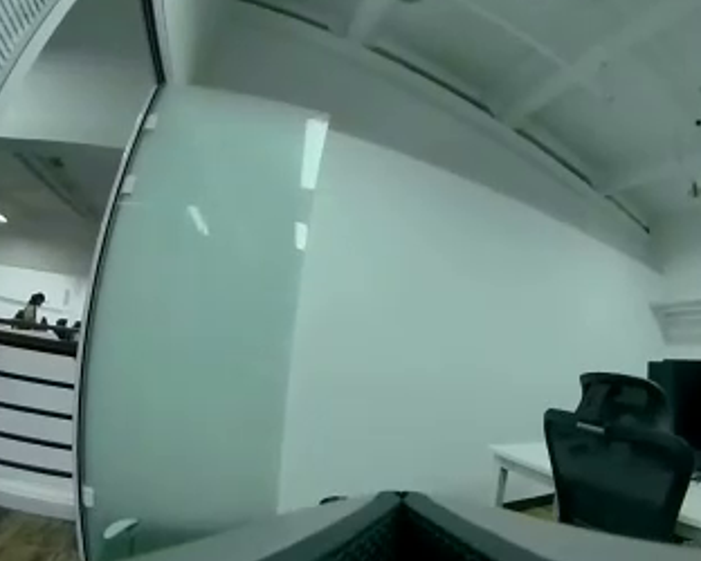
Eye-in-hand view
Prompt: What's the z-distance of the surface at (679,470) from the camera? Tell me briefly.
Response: The surface at (679,470) sits 46.1 cm from the camera.

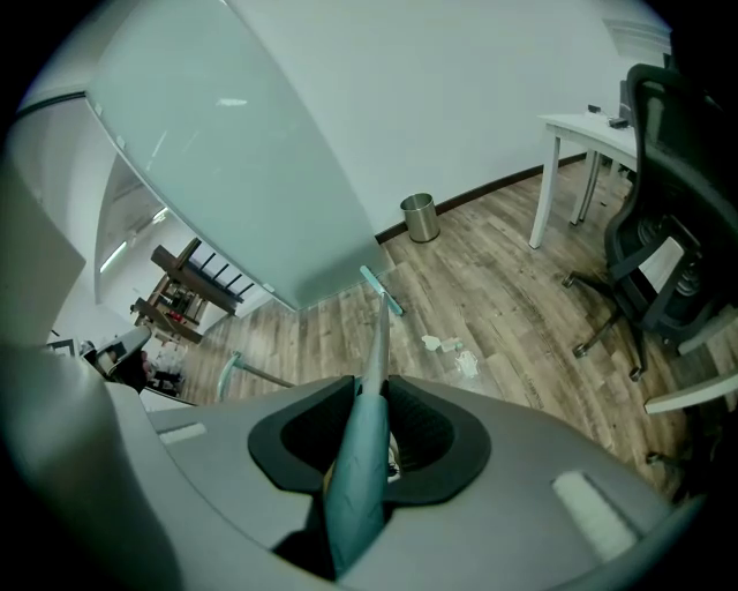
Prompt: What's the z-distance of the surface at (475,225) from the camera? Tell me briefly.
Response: The surface at (475,225) sits 113.1 cm from the camera.

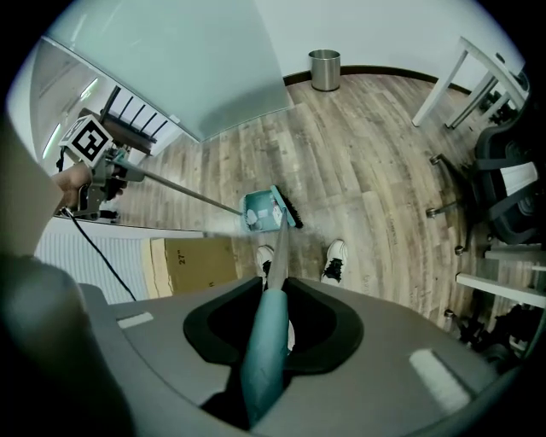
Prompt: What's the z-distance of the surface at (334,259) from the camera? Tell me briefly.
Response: The surface at (334,259) sits 55.8 cm from the camera.

